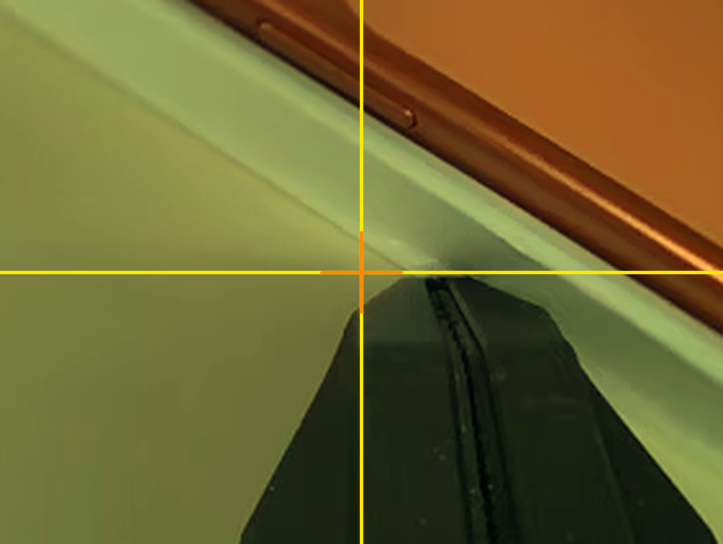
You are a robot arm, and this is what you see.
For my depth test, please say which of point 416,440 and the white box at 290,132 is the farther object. the white box at 290,132
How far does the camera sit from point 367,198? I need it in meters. 0.095 m
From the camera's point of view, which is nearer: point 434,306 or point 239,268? point 434,306
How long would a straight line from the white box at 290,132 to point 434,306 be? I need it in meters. 0.025 m
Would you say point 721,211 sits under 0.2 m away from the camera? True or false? true
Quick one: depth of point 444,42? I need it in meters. 0.088 m
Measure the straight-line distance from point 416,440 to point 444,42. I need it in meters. 0.038 m
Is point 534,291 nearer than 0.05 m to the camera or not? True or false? false
